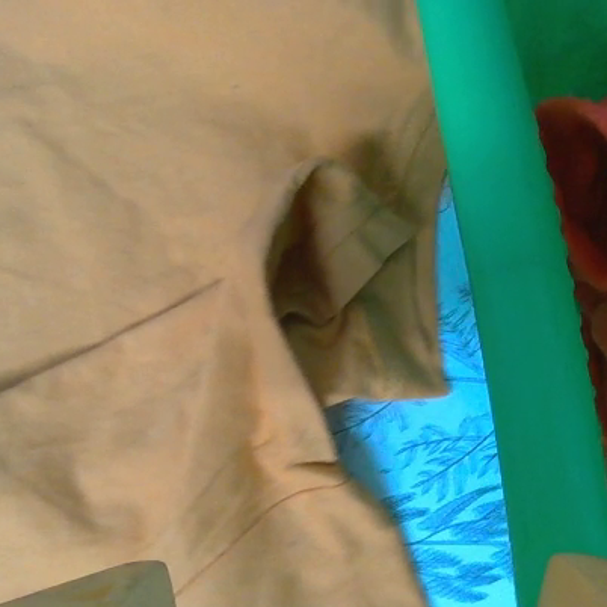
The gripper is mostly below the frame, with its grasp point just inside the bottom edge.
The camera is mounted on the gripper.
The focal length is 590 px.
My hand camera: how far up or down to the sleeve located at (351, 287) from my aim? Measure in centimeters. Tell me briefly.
Just 1.2 cm up.
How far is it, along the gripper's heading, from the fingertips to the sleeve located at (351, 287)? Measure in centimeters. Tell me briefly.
Something like 11.7 cm.
